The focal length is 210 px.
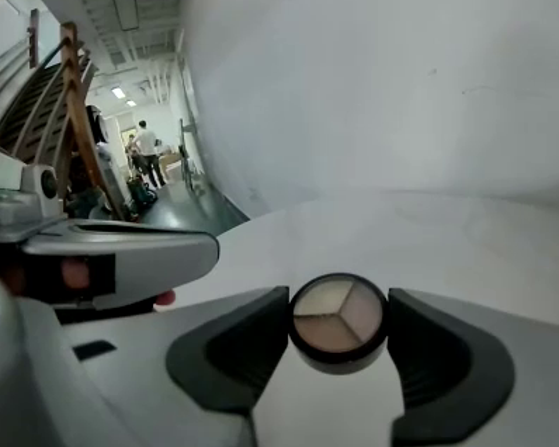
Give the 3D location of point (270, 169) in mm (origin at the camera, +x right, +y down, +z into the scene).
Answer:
(-52, -271, 1067)

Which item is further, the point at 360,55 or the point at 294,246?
the point at 360,55

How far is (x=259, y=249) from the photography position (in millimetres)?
315

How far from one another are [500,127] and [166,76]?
4.504m

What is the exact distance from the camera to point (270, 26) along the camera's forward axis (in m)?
0.573

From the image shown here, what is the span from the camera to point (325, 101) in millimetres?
521

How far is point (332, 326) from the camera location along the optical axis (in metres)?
0.110

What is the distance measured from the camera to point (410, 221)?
26.7cm

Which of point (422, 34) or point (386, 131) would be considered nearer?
point (422, 34)

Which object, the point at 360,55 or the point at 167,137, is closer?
the point at 360,55

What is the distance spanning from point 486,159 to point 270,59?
78.0 cm

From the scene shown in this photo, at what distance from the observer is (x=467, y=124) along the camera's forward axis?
238 mm

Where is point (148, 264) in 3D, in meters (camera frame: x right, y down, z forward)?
(-0.068, 0.022, 0.108)

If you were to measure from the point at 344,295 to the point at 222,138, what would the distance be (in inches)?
72.23

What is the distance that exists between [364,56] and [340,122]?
0.186 metres

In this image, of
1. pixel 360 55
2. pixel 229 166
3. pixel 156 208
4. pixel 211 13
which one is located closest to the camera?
pixel 360 55

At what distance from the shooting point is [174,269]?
0.394 feet

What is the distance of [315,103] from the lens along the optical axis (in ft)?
1.833

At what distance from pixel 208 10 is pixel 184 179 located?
9.261 ft

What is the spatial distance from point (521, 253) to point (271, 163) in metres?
0.984

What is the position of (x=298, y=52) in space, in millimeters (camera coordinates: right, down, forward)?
(32, -512, 518)

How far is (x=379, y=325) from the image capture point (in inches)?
4.06

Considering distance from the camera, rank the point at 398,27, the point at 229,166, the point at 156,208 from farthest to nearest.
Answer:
the point at 156,208 → the point at 229,166 → the point at 398,27
